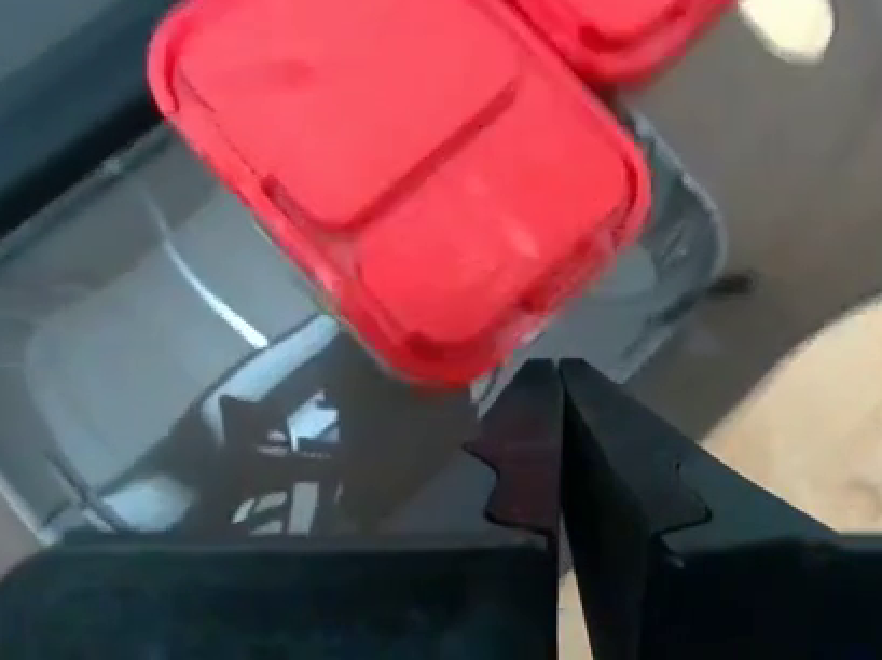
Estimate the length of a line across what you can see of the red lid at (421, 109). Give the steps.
Actual size ≈ 4.6 cm
Opposite edges: (276, 240), (520, 22)
Size in the image = √((520 - 276)² + (240 - 22)²) = 327 px
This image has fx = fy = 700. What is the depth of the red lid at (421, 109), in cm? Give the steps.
Distance from the camera = focal length · actual size / size in the image = 700 · 4.6 / 327 = 9.8 cm
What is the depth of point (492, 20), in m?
0.097
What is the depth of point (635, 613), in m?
0.062
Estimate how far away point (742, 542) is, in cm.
5.6
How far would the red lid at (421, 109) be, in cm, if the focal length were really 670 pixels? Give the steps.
Distance from the camera = focal length · actual size / size in the image = 670 · 4.6 / 327 = 9.4 cm
